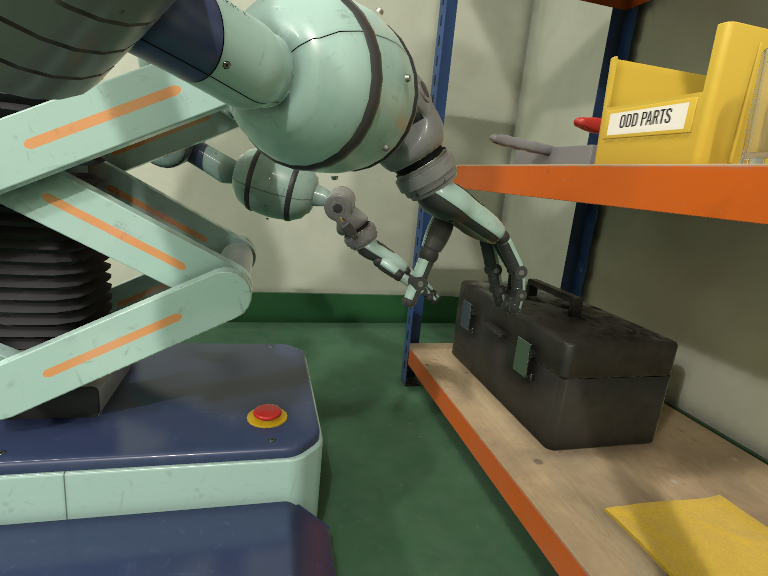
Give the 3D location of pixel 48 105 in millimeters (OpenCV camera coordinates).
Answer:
(-286, -155, 386)

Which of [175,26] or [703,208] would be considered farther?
[703,208]

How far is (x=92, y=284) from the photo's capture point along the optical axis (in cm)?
53.4

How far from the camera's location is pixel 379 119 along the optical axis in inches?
12.03

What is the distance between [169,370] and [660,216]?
3.193ft

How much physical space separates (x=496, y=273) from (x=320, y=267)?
3.277 ft

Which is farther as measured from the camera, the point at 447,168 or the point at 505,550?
the point at 505,550

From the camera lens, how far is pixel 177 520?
462mm

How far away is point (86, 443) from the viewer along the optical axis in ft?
1.53

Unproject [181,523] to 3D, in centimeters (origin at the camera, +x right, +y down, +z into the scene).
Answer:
(-20.5, 23.8, 45.9)

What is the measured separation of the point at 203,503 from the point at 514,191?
0.55m

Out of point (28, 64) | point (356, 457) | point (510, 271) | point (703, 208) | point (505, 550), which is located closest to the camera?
point (28, 64)

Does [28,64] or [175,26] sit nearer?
[28,64]

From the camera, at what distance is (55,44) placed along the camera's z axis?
16.4 cm

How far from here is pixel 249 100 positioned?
0.25 metres

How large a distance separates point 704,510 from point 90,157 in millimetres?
819

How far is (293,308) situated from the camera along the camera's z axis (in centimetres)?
148.1

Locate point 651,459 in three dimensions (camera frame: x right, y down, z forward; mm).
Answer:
(418, 268, 708)

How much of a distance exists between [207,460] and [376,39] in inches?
16.75

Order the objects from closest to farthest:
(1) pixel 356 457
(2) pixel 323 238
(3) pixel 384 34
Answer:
(3) pixel 384 34 → (1) pixel 356 457 → (2) pixel 323 238

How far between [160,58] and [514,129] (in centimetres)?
147.6

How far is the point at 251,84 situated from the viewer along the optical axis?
243 millimetres

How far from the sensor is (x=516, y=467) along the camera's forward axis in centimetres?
65.7
